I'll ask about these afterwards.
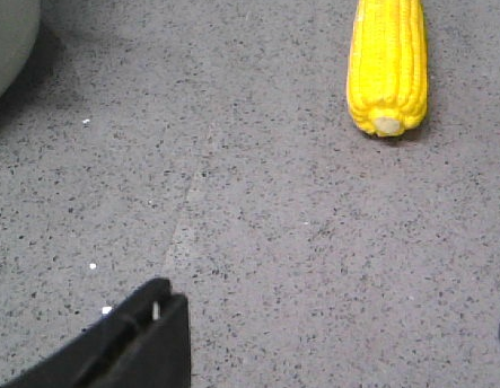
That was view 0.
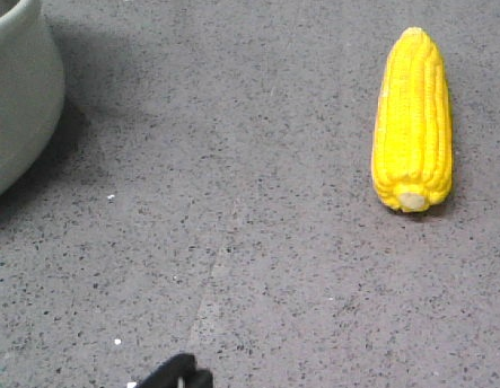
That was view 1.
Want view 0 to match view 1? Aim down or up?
up
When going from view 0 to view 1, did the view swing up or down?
up
